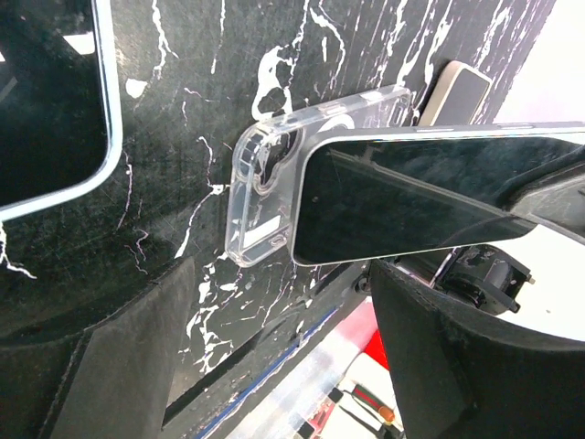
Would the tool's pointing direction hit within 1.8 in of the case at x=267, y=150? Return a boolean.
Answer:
true
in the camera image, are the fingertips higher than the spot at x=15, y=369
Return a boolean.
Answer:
True.
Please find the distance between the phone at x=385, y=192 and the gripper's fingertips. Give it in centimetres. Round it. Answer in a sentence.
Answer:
The phone at x=385, y=192 is located 5 cm from the end effector's fingertips.
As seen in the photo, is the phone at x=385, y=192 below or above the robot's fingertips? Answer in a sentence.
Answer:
The phone at x=385, y=192 appears above the robot's fingertips in the photo.
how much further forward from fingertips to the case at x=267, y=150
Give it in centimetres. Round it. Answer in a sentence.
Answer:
In the gripper's forward direction, the gap from the tips to the case at x=267, y=150 measures 5 cm.
